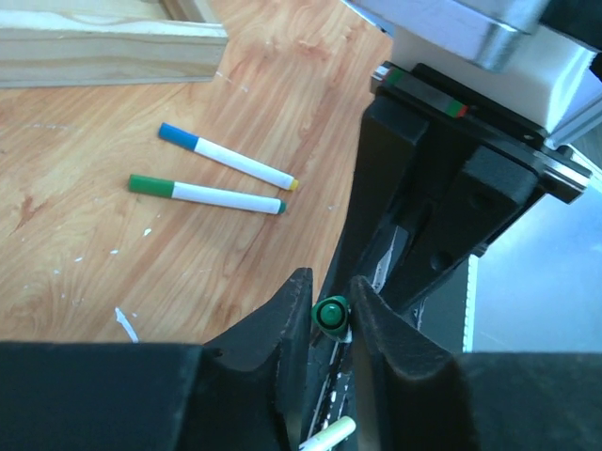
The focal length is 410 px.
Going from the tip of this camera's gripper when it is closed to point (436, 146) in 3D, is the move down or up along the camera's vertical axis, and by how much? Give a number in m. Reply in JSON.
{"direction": "up", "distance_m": 0.047}

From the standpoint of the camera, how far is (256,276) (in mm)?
316

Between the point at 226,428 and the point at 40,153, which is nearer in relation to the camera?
the point at 226,428

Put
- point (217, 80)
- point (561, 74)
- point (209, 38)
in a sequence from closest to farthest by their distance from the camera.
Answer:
point (561, 74), point (209, 38), point (217, 80)

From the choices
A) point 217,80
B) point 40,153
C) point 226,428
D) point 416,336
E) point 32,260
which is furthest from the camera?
point 217,80

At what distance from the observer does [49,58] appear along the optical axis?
0.295 metres

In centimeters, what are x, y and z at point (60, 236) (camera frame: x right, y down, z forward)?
(-15.3, 0.7, 26.9)

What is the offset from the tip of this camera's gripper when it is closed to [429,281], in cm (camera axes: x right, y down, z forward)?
(3.9, 0.2, 0.5)

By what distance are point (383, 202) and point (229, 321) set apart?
7.06 inches

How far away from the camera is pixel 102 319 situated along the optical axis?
0.840 feet

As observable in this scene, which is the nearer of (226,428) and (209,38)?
(226,428)

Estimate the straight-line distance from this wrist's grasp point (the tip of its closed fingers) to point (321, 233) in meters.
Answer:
0.217

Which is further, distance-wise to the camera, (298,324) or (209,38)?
(209,38)

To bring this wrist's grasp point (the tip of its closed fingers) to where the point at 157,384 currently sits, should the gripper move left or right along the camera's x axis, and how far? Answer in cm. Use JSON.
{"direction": "left", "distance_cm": 2.2}

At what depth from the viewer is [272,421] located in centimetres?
6.6

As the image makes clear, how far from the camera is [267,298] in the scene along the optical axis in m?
0.312

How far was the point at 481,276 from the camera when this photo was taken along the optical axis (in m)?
0.433

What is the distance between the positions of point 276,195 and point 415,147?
24.2 cm

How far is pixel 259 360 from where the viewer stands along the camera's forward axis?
2.65 inches

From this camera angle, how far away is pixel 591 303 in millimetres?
511

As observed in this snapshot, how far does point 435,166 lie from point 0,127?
290mm

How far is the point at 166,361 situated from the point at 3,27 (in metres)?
0.315

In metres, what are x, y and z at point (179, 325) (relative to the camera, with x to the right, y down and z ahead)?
(-0.080, 0.066, 0.274)

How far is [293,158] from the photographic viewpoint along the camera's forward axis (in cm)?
39.4

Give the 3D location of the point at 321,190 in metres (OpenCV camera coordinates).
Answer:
(0.020, -0.034, 0.390)

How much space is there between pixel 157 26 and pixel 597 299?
613mm
